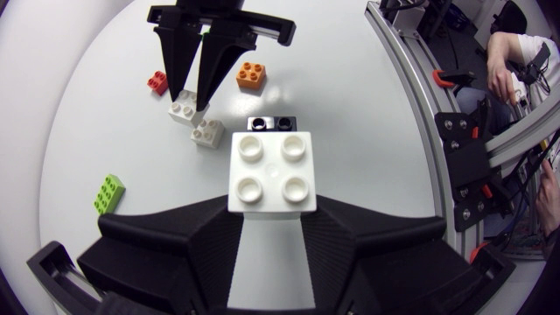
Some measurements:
[request] Packing a shelf left to right in the order shown in the photo, does the orange brick seen at <251, 73> go in before or after the lime brick seen at <111, 191>?
[A] before
[B] after
[reply] [B]
[request] Scanning the image left to right, which of the orange brick seen at <251, 73> or the lime brick seen at <111, 191> would the arm reach last?
[A] the lime brick
[B] the orange brick
[reply] [B]
